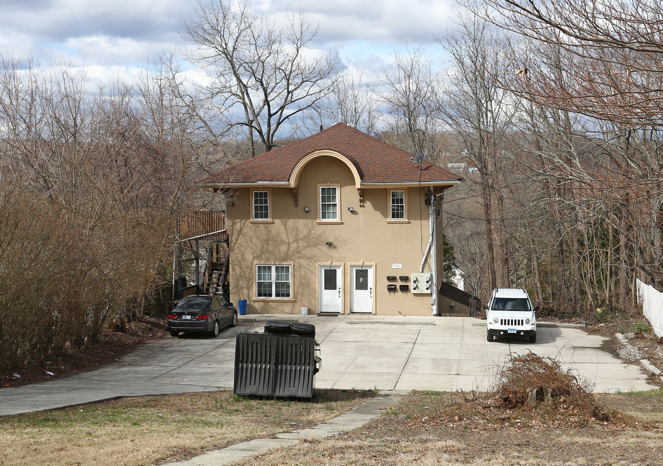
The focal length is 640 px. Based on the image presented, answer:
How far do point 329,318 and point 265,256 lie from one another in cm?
415

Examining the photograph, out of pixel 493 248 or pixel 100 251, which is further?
pixel 493 248

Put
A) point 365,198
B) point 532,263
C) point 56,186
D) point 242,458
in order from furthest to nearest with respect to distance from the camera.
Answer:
1. point 532,263
2. point 365,198
3. point 56,186
4. point 242,458

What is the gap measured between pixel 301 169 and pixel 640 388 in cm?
1646

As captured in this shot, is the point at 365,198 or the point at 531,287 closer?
the point at 365,198

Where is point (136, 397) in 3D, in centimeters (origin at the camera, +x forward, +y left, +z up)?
(1345, 411, -348)

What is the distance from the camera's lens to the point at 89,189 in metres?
21.8

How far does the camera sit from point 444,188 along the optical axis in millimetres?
29516

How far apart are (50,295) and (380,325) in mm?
13015

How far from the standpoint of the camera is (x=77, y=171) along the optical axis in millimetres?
21484

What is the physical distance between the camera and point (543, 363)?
10.8 meters

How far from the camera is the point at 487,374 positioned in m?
17.0

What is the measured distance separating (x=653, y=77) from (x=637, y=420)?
596 cm

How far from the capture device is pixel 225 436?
9711 mm

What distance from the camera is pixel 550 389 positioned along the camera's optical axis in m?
10.4

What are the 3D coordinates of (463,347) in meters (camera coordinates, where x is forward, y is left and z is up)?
(21.03, -4.36, -3.77)

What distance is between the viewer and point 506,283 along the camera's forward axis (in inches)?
1563

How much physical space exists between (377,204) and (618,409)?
17.4 m

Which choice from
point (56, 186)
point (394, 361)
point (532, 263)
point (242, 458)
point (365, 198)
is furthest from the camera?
point (532, 263)

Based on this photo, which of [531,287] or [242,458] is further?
[531,287]

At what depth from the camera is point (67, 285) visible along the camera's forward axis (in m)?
17.4

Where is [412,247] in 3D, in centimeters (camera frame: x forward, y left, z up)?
(2783, -354, -64)

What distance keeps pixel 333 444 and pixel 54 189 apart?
1796 cm
